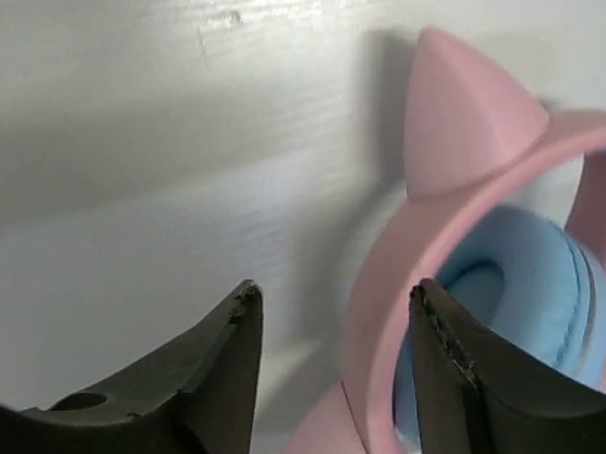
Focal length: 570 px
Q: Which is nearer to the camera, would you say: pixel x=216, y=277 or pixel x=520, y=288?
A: pixel x=520, y=288
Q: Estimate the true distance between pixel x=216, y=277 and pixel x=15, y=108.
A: 0.080 m
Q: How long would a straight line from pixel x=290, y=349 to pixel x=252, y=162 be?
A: 0.076 m
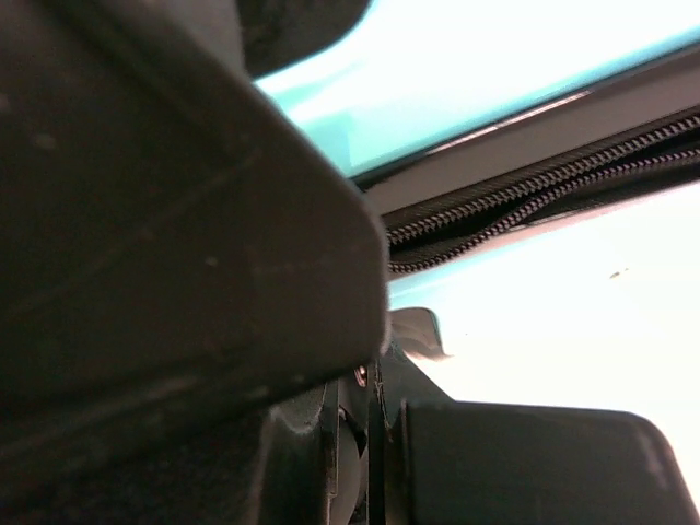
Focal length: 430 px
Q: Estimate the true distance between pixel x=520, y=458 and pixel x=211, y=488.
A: 0.023 m
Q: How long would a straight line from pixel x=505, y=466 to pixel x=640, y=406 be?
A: 0.209 m
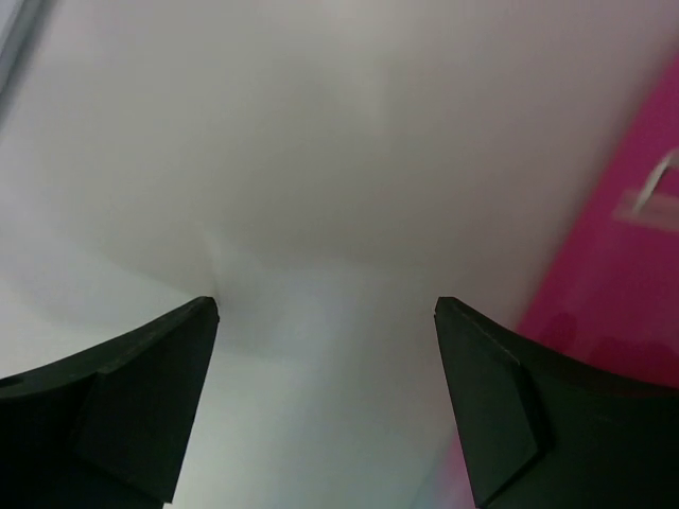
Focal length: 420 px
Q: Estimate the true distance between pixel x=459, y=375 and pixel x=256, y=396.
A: 0.084 m
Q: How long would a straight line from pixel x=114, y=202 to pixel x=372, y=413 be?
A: 0.126 m
